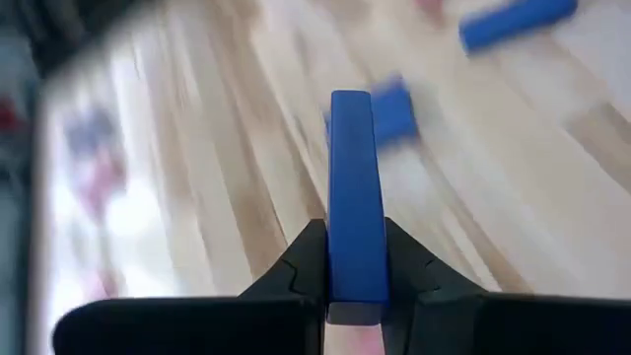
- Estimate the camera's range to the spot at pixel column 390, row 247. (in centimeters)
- Looks like 8.2 cm.
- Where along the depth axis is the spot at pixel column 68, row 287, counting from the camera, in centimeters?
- The depth is 38.8 cm.
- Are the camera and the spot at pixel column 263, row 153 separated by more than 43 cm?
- No.
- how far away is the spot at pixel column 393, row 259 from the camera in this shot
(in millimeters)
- Maybe 76 mm.
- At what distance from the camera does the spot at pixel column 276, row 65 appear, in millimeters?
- I'd estimate 356 mm.
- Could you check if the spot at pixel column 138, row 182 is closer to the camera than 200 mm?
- No.
